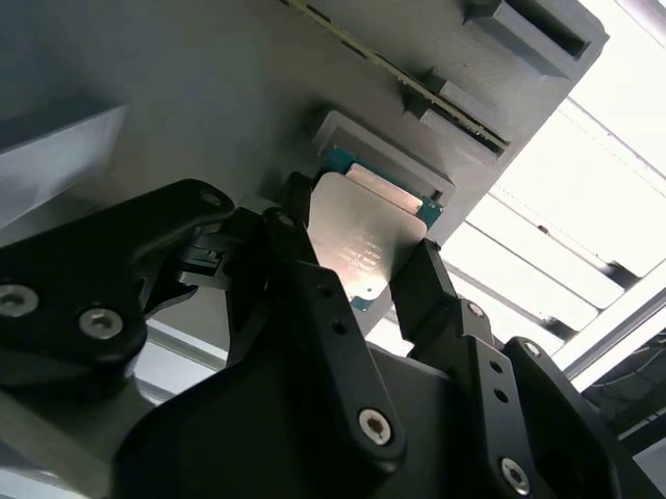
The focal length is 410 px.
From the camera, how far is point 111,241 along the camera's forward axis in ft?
0.256

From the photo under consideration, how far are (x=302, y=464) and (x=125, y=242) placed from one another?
5.2cm

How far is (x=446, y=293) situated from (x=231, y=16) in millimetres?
119

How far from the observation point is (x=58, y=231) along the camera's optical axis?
0.244 feet

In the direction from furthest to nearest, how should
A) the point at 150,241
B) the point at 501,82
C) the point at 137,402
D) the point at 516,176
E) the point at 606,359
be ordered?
the point at 606,359 > the point at 516,176 > the point at 501,82 > the point at 150,241 > the point at 137,402

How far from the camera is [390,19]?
0.142 metres

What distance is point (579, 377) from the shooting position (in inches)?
9.02

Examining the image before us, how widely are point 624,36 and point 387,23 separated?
3.53 inches

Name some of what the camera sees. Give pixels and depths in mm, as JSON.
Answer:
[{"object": "cpu", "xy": [359, 244], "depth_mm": 143}, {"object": "tray", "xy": [157, 62], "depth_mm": 149}]

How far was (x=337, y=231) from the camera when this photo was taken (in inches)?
5.52

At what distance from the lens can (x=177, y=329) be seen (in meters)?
0.207

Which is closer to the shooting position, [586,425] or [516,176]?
[586,425]

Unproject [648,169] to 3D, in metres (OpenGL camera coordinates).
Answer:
(0.137, 0.033, -0.176)

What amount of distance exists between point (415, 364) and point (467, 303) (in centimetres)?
3.9

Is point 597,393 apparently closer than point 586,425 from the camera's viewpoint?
No

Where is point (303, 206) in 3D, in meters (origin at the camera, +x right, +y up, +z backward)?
(-0.009, 0.012, -0.125)

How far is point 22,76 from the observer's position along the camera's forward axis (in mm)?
152

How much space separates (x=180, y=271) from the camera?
0.337ft
